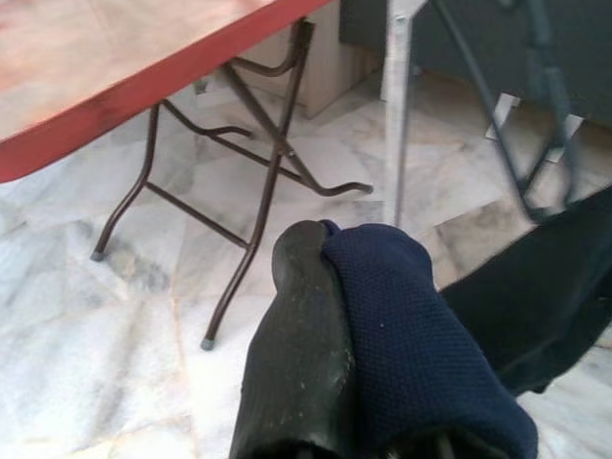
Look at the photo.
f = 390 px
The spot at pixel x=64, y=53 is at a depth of 0.194 m.
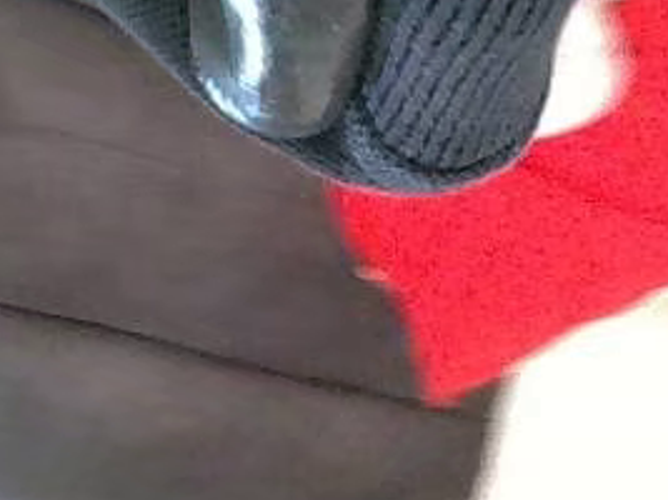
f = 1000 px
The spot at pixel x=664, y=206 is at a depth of 0.854 m.
